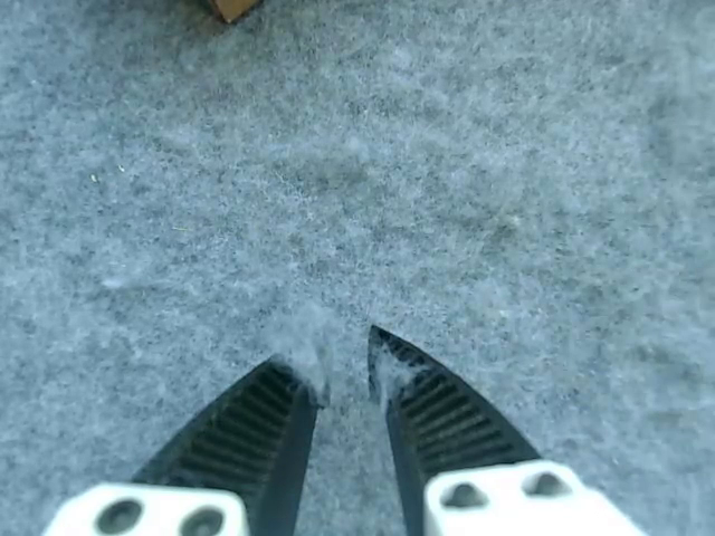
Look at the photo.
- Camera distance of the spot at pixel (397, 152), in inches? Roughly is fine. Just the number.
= 5
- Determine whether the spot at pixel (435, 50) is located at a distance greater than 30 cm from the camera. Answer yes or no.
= No.
